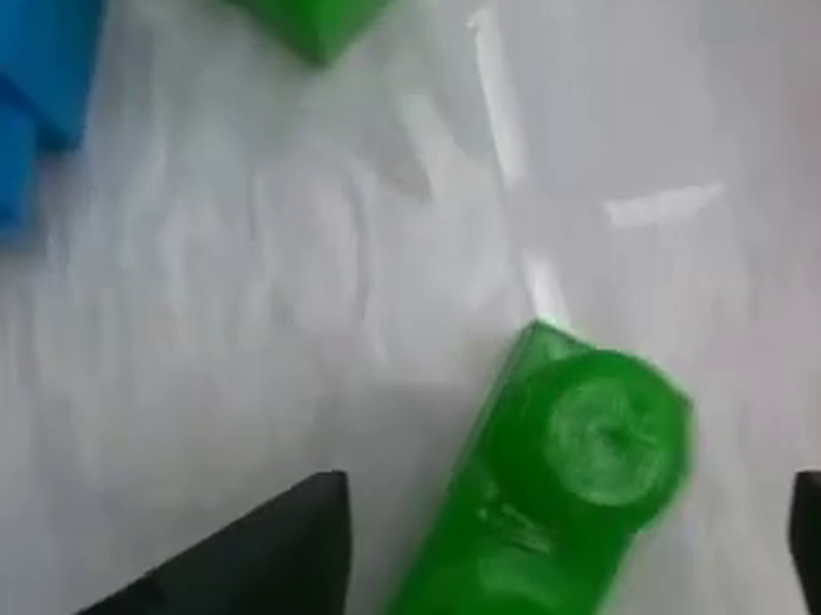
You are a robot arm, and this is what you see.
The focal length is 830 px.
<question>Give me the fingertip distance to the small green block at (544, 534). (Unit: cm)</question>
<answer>1.3 centimeters</answer>
